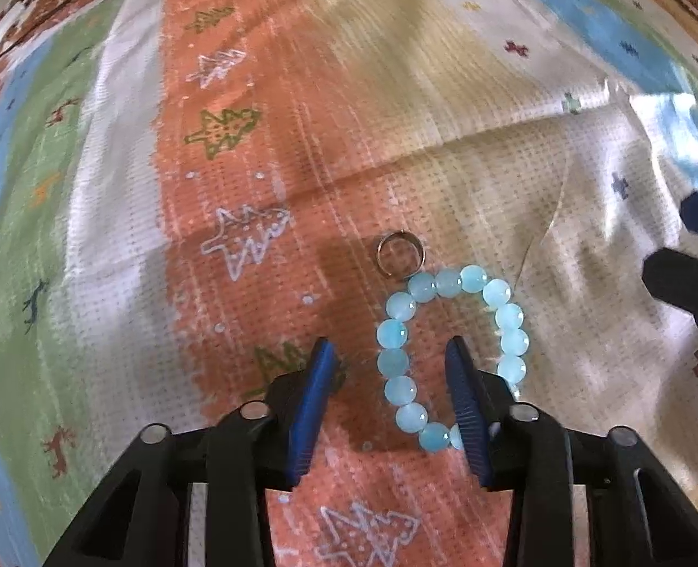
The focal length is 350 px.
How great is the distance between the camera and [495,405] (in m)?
0.08

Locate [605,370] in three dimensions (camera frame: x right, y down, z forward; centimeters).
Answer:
(11.2, 4.1, 12.0)

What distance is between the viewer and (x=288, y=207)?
0.489 ft

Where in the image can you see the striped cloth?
[248, 184]

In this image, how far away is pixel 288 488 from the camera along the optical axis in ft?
0.22

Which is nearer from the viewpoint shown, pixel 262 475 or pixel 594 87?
pixel 262 475

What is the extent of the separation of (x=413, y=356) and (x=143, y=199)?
5.95 inches

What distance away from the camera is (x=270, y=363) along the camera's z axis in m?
0.13

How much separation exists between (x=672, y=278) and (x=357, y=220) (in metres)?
0.12

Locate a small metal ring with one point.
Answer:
(403, 256)

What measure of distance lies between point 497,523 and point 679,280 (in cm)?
11.2

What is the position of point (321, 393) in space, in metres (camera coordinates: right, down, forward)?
(-0.009, 0.033, 0.102)

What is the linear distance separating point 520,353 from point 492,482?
2.97 inches

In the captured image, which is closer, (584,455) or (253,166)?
(584,455)

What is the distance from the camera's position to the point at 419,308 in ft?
0.44

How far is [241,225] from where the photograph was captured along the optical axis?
148mm

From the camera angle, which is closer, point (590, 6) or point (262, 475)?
point (262, 475)

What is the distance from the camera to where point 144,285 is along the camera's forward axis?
14.1 cm

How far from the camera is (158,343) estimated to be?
134mm
